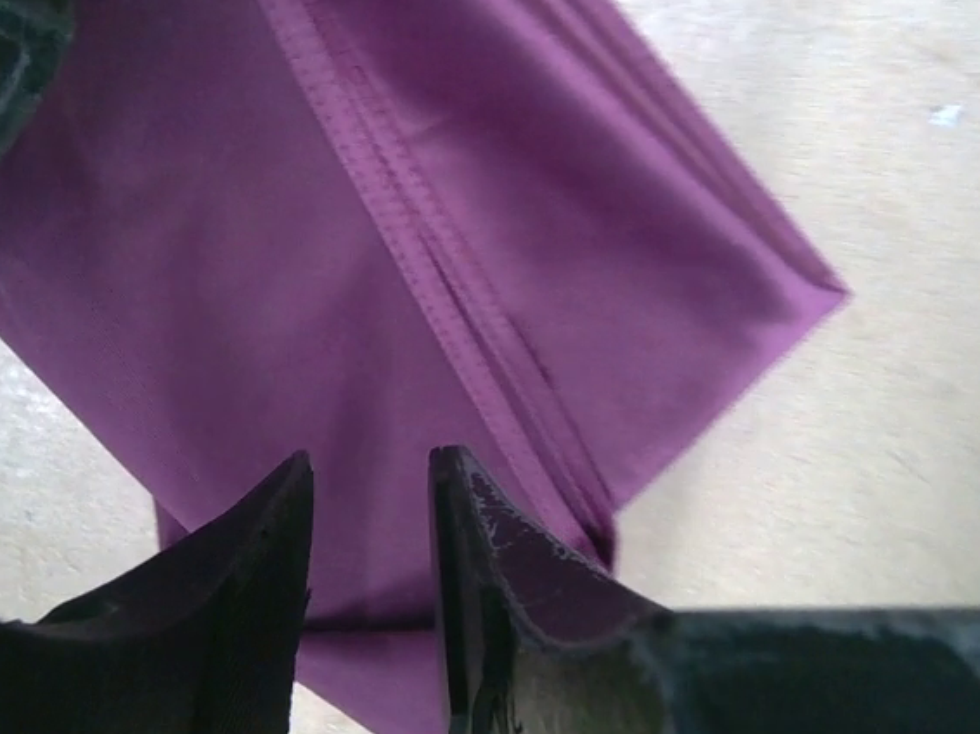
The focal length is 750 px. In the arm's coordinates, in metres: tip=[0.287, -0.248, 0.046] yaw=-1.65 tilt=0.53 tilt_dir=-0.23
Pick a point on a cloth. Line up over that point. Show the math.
Cloth: at (371, 225)
Where the gripper would land: (377, 402)
Gap right in the picture ≈ -0.001 m
Gap up in the picture ≈ 0.042 m
Picture right, in the arm's axes = (cos(yaw), sin(yaw)) = (cos(-1.65), sin(-1.65)) = (-0.079, -0.997)
Picture up, in the arm's axes = (-sin(yaw), cos(yaw)) = (0.997, -0.079)
Move = gap right * picture right + gap up * picture up = -0.001 * (-0.079, -0.997) + 0.042 * (0.997, -0.079) = (0.042, -0.002) m
New position = tip + move = (0.287, -0.248) + (0.042, -0.002) = (0.329, -0.250) m
Distance to move = sqrt(0.042^2 + (-0.002)^2) = 0.042 m
Already lined up (within 0.02 m)? 0.042 >= 0.02, so no
